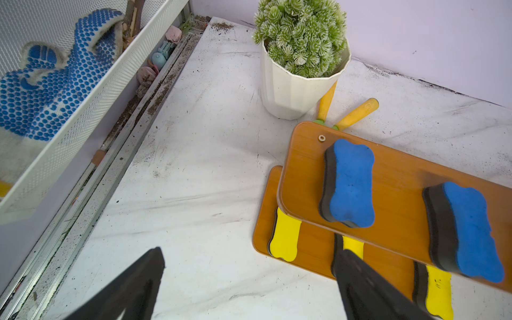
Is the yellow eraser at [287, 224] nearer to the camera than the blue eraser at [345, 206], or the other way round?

The blue eraser is the nearer one.

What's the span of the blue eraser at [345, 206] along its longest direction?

Around 0.069 metres long.

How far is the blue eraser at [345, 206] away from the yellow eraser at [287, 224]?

About 0.136 metres, straight-line.

